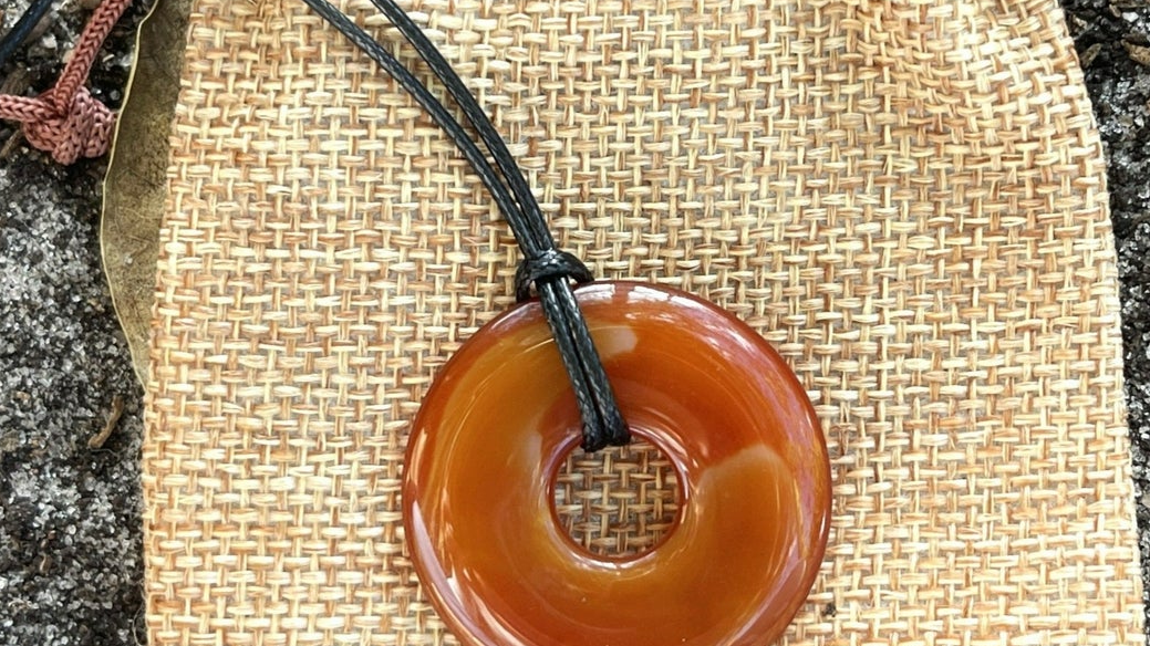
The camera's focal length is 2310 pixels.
The distance of the pink drawstring cord at <44, 111> from the woven jute pouch at <692, 150> is about 69 mm.
The camera sees the dry leaf at a depth of 244 mm.
